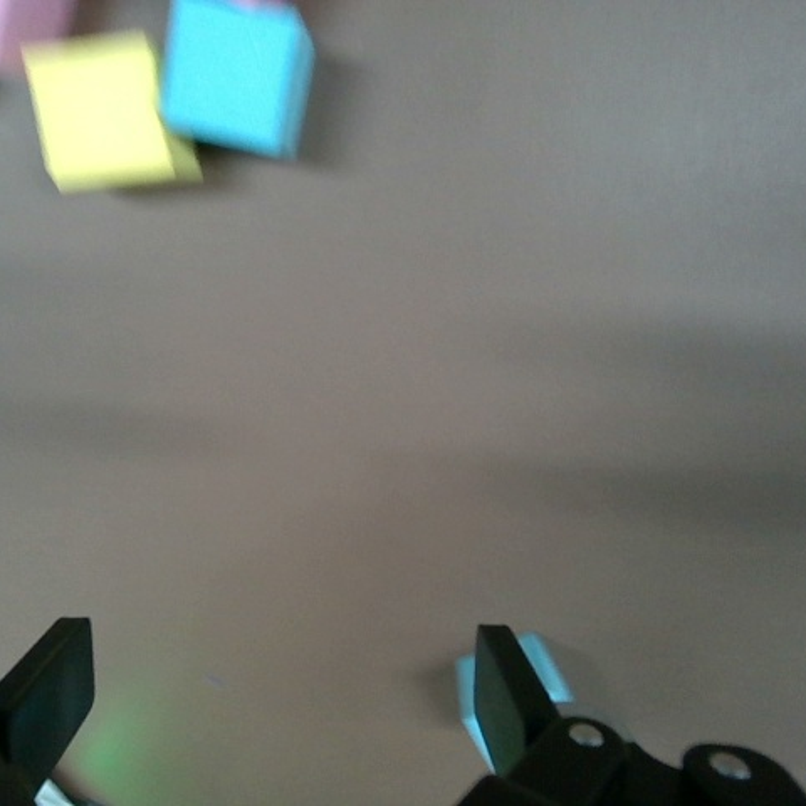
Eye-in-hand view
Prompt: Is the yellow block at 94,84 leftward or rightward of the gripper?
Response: My answer: left.

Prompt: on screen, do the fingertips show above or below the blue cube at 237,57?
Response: The fingertips appear below the blue cube at 237,57 in the image.

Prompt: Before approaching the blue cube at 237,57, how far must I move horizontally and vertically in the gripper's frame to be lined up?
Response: Move 0.031 metres left and 0.214 metres up.

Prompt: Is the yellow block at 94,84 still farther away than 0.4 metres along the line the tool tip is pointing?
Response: no

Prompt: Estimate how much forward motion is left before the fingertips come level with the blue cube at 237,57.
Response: 0.157 metres from the fingertips.

